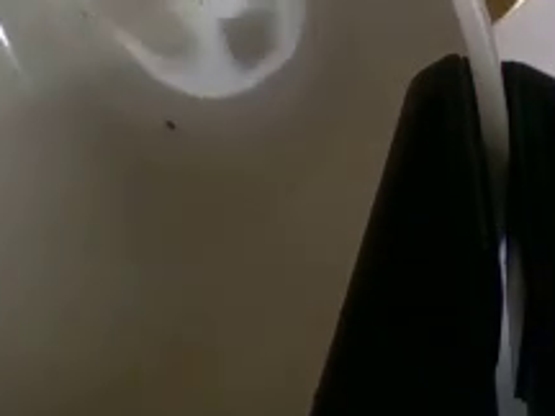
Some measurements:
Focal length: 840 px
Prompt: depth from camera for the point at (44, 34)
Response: 208 mm

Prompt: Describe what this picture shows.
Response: A dim close-up shows a smooth, greyish-beige surface with a bright reflection at the top and a small dark speck, while black gripper fingers on the right appear to hold a thin, pale object.

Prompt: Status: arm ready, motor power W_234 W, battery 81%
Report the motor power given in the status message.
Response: W_234 W

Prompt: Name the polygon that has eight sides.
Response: An octagon

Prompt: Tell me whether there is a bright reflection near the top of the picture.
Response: Yes, there is a bright whitish reflection near the top.

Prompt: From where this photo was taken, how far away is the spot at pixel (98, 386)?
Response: 196 mm

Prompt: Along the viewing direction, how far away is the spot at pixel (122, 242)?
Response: 208 mm

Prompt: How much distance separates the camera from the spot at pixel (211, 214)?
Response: 204 mm

